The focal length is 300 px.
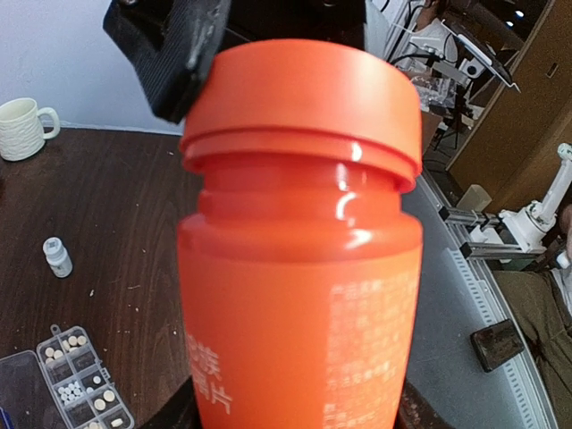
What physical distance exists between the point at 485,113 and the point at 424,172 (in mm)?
2280

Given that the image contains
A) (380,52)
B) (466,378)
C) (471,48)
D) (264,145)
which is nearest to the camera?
(264,145)

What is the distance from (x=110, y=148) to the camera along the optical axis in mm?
483

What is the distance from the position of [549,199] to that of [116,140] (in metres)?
1.065

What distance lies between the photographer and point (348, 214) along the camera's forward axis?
49 mm

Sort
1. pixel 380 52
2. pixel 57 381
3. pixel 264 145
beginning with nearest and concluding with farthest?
pixel 264 145 → pixel 380 52 → pixel 57 381

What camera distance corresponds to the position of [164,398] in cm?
26.4

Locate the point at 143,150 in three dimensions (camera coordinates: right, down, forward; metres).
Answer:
(-0.283, -0.138, 0.507)

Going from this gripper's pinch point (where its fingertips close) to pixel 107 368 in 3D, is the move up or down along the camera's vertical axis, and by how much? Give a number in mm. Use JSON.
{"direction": "down", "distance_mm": 105}

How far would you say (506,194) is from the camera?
2101 millimetres

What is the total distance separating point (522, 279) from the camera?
67.6 centimetres

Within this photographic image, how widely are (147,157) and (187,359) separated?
0.368 meters

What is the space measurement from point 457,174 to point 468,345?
106.39 inches

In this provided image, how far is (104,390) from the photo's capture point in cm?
24.1

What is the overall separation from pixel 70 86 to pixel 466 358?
921mm

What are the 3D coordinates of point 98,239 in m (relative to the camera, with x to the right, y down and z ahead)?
(-0.273, 0.021, 0.361)

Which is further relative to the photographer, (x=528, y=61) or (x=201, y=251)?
(x=528, y=61)

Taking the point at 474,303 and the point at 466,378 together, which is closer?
the point at 466,378

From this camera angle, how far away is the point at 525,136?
1.915 metres

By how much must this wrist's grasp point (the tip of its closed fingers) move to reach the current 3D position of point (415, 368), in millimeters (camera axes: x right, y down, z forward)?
(174, 156, 285)

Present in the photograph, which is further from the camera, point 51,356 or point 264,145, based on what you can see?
point 51,356

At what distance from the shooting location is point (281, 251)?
0.047 meters

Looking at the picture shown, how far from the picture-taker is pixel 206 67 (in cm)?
4.5

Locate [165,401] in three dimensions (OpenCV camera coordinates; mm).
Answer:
(-136, 188, 262)

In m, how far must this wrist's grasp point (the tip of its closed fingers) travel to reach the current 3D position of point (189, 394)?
0.040

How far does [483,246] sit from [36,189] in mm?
913

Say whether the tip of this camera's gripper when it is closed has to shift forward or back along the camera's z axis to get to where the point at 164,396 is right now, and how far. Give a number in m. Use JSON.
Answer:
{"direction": "forward", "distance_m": 0.172}
